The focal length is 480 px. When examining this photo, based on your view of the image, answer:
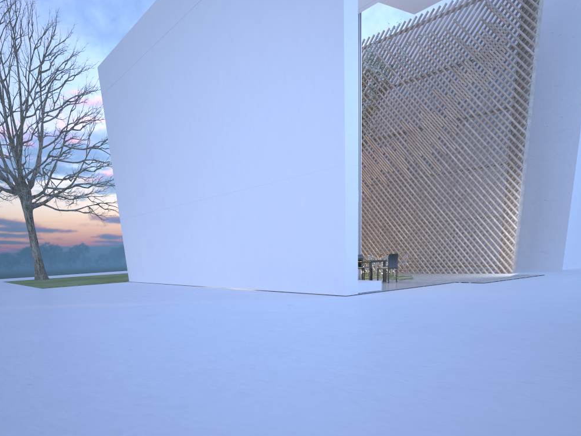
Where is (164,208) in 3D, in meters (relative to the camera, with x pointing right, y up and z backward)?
(-2.37, 0.16, -9.81)

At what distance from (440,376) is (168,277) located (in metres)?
8.49

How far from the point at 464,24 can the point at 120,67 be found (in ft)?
21.0

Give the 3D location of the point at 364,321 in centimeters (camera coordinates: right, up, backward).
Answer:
(57, -75, -370)

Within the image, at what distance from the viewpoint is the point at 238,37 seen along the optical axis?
7512 mm

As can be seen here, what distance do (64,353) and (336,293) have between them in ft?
11.6

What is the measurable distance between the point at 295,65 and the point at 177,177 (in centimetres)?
353

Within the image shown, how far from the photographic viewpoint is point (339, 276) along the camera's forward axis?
5.83 meters

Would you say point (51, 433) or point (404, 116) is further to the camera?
point (404, 116)

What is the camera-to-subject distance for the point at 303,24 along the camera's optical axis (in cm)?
642

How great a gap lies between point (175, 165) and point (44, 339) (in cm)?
599

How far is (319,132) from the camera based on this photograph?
6.18 m

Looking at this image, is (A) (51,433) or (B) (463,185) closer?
(A) (51,433)

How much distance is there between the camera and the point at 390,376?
6.67 ft

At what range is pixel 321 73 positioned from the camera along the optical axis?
242 inches

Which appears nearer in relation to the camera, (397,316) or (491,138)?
(397,316)

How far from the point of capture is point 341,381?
1.98 m

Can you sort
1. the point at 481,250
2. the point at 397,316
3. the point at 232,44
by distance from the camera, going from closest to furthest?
the point at 397,316, the point at 232,44, the point at 481,250

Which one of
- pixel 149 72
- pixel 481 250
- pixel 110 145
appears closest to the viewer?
pixel 481 250

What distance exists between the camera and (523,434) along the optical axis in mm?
1304

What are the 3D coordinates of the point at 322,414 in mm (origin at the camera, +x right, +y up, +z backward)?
(115, -641, -1565)

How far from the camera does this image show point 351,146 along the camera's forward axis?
232 inches

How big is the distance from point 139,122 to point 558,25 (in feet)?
23.7
